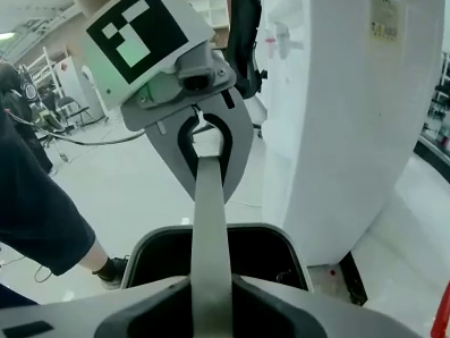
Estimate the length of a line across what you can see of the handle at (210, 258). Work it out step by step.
Real size ≈ 2.4 cm
Opposite edges: (190, 259), (229, 258)
Size in the image = sqrt((229 - 190)^2 + (259 - 258)^2) = 39 px
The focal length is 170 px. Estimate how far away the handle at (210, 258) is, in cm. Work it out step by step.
Depth = focal length * real size / size in the image = 170 * 2.4 / 39 = 10.5 cm
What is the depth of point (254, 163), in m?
1.08
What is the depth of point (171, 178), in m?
1.10
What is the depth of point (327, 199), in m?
0.34
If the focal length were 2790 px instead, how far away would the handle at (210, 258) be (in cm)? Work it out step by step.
Depth = focal length * real size / size in the image = 2790 * 2.4 / 39 = 171.7 cm
